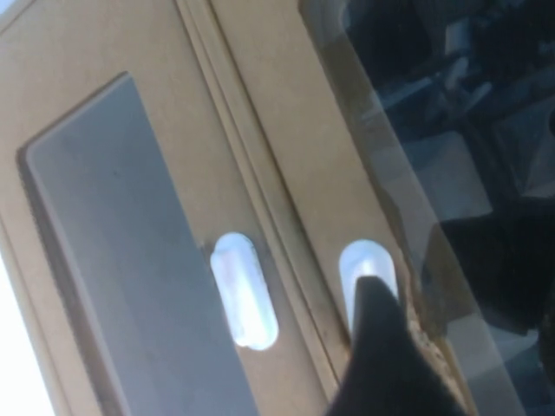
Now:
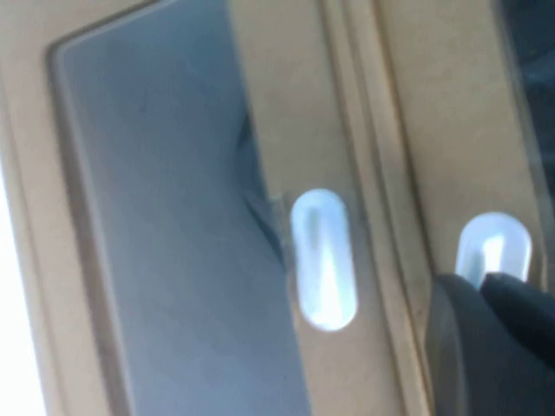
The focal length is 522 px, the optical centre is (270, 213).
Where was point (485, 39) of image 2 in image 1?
[320, 95]
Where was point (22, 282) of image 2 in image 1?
[32, 348]
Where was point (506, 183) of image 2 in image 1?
[358, 205]
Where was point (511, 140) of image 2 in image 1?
[355, 171]
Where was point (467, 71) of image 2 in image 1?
[313, 122]
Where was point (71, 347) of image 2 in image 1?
[77, 394]
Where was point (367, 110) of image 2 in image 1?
[248, 166]
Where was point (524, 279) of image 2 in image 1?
[385, 279]
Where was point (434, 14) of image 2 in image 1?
[280, 82]
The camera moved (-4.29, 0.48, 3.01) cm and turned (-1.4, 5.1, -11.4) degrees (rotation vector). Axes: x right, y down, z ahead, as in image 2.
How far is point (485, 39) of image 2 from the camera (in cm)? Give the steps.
Same point in image 1: (320, 95)
Lens distortion: small
Corrected for the turn = (320, 95) rotated by (1.4, -5.1, 11.4) degrees = (297, 90)
Shift in x = 297 - 485 = -188 px
Pixels from centre = 297 - 270 = 27 px
Depth = (focal length * move right - pixels from centre * move ahead) / shift = (522 * (-4.29) - 27 * 3.01) / (-188) = (-2239.38 - 81.27) / (-188) = -2320.65 / (-188) = 12.3 cm
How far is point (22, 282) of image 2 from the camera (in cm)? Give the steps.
Same point in image 1: (32, 348)
Lens distortion: small
Corrected for the turn = (32, 348) rotated by (1.4, -5.1, 11.4) degrees = (-47, 284)
Shift in x = -47 - 22 = -69 px
Pixels from centre = -47 - 270 = -317 px
Depth = (focal length * move right - pixels from centre * move ahead) / shift = (522 * (-4.29) - (-317) * 3.01) / (-69) = (-2239.38 - (-954.17)) / (-69) = -1285.21 / (-69) = 18.6 cm
